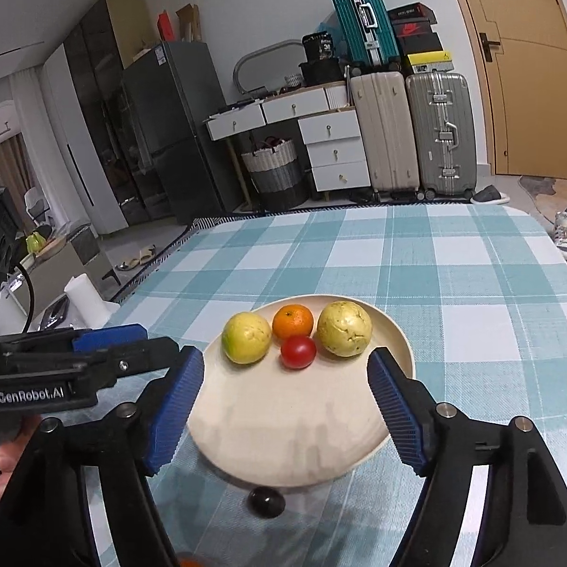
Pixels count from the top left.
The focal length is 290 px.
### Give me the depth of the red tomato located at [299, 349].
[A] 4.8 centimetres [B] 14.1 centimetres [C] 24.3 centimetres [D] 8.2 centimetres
C

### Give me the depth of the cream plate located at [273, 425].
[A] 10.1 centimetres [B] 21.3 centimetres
B

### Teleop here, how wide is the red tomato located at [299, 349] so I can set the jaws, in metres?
0.030 metres.

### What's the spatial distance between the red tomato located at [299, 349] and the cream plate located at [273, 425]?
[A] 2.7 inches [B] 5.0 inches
A

